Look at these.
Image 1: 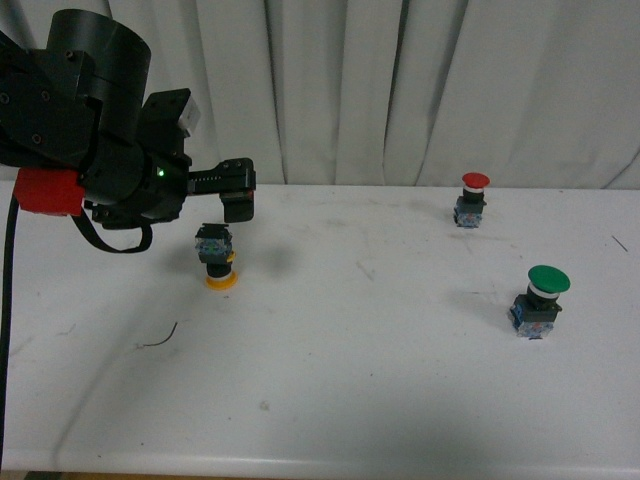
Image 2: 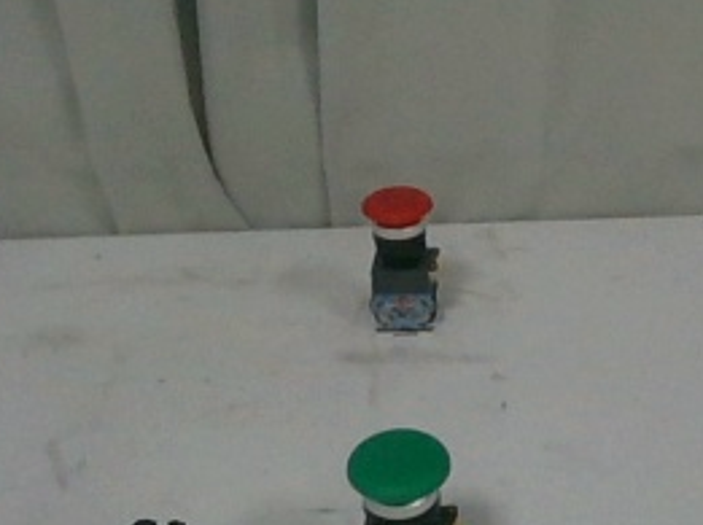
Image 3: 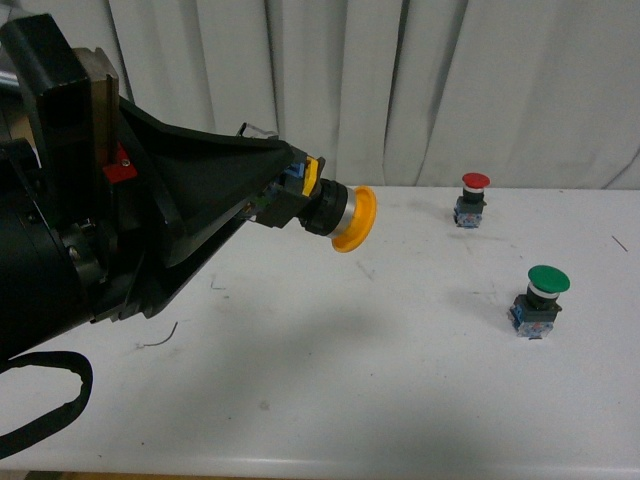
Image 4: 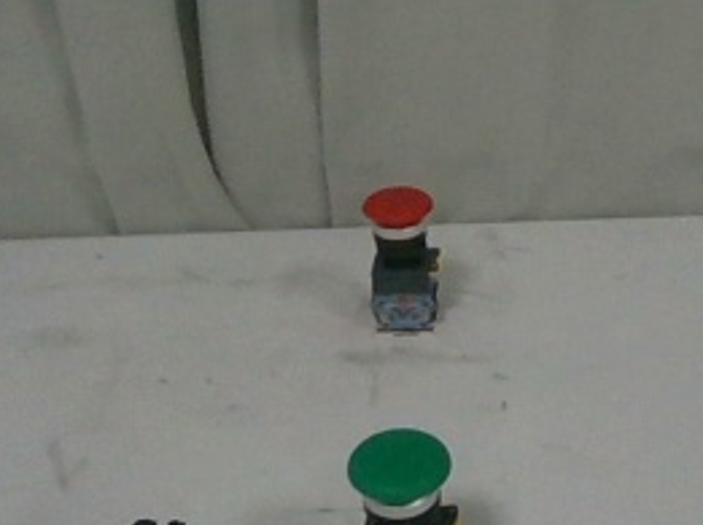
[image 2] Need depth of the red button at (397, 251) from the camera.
58.2 centimeters, roughly.

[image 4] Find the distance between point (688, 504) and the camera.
Its depth is about 46.5 centimeters.

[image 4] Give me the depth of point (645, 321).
Roughly 59.5 centimeters.

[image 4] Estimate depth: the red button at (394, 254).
It's about 58.4 centimeters away.

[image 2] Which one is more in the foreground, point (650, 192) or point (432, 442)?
That would be point (432, 442).

